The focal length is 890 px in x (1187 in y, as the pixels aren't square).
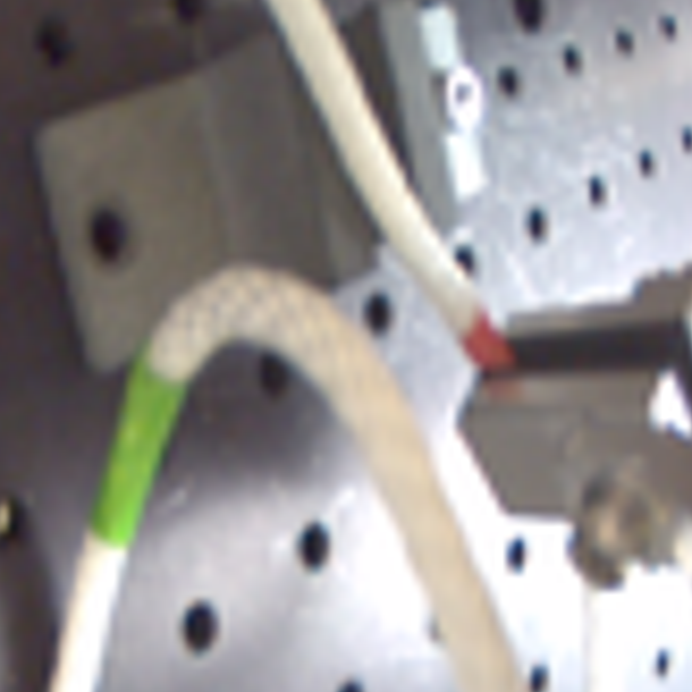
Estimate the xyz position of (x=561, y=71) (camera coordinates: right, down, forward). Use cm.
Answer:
(5.0, -4.8, 19.9)

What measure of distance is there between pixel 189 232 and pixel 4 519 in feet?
0.14

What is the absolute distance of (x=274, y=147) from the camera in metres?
0.13

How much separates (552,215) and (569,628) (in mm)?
72

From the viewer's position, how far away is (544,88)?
0.640ft

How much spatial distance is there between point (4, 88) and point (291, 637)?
84 mm

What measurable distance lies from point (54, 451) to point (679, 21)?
0.19 metres

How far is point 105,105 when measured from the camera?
0.13 m

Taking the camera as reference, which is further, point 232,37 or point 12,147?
point 232,37

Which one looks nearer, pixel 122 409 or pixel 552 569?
pixel 122 409

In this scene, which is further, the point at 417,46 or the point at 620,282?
the point at 620,282

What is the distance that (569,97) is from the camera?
20.1 cm

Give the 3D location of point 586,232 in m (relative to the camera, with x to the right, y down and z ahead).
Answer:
(0.057, -0.020, 0.204)

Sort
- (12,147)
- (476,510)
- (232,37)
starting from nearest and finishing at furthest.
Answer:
(12,147)
(232,37)
(476,510)

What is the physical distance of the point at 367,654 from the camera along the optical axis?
16.2 centimetres

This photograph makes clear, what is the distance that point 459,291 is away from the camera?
119 mm

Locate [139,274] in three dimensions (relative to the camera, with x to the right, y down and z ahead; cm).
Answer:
(-3.1, -0.8, 13.1)

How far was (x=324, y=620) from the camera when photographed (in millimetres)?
156

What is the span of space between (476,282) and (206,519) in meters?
0.07

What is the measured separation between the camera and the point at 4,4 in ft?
0.40

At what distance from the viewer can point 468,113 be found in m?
0.17

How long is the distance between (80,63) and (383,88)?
0.151ft

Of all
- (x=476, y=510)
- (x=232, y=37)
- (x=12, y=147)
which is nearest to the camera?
(x=12, y=147)
